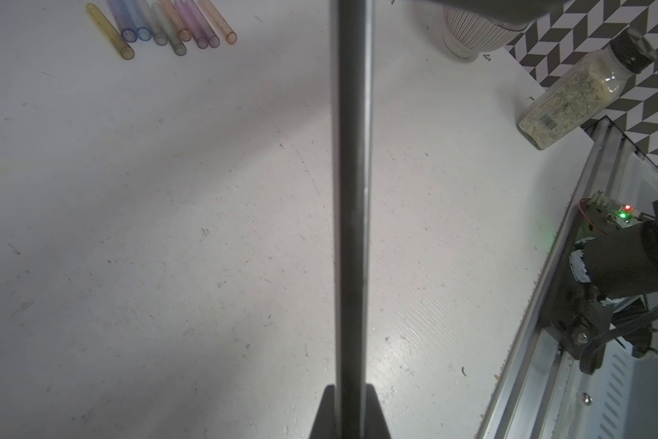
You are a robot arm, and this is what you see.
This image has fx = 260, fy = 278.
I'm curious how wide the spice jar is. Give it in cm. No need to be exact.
6 cm
